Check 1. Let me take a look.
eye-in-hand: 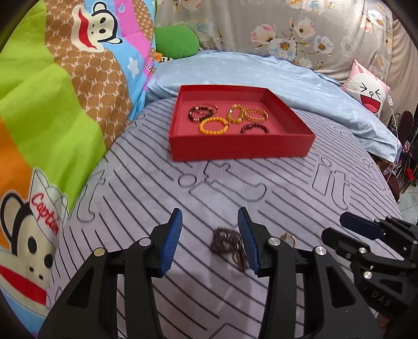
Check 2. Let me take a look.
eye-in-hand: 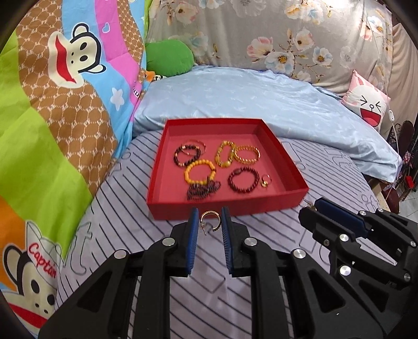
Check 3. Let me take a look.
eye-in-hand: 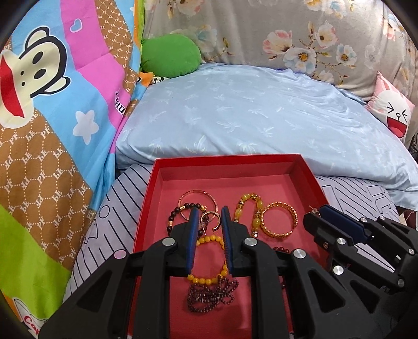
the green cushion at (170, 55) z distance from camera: 25 inches.
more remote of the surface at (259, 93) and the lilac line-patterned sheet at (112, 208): The surface at (259, 93).
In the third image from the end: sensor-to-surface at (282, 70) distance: 29 inches.
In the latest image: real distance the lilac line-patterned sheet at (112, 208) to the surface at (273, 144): 12 inches.
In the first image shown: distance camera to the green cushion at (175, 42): 29 inches.
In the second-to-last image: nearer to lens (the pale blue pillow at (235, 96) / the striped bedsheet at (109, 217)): The striped bedsheet.
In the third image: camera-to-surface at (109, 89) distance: 11 inches.
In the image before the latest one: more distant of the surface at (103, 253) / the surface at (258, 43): The surface at (258, 43).
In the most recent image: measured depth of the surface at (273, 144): 11 inches.
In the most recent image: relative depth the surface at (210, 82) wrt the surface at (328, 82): -6 inches.
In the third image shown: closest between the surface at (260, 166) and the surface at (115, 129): The surface at (260, 166).
